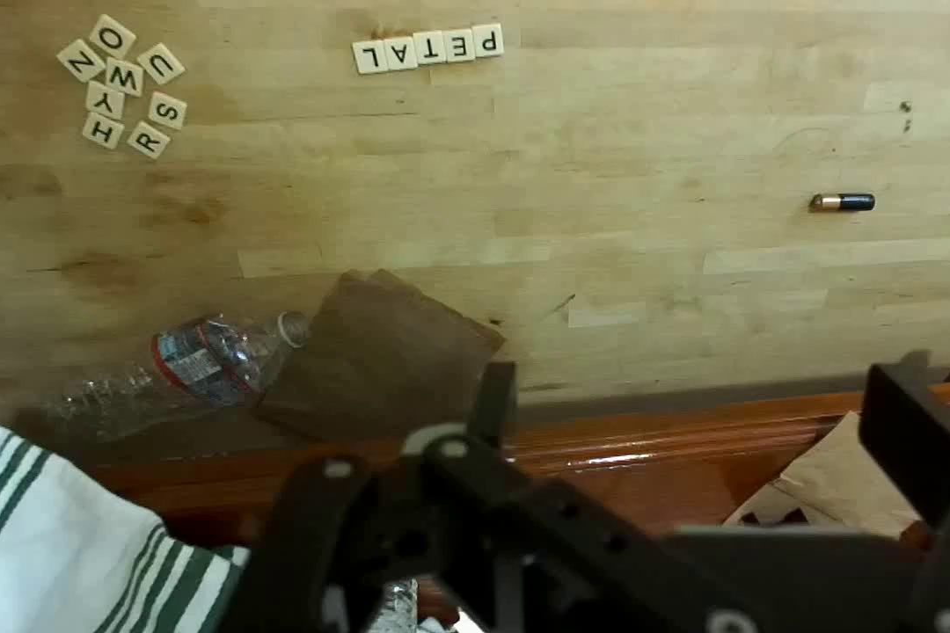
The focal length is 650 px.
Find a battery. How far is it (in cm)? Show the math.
Location: (843, 202)
Edges: (808, 202), (875, 202)
Apparent size = 875 − 808 = 67 px
Real size ≈ 5.6 cm
Distance = focal length × real size ÷ apparent size = 650 × 5.6 ÷ 67 = 54.3 cm
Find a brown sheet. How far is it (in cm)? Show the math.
Location: (386, 352)
Edges: (347, 438), (424, 293)
Apparent size = √((424 − 347)² + (438 − 293)²) = 164 px
Real size ≈ 13.6 cm
Distance = focal length × real size ÷ apparent size = 650 × 13.6 ÷ 164 = 53.9 cm
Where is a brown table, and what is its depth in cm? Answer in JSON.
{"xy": [648, 465], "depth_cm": 47.2}
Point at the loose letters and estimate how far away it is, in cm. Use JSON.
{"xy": [124, 76], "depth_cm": 39.2}
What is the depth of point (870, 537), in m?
0.10
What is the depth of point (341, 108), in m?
0.43
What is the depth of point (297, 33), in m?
0.40
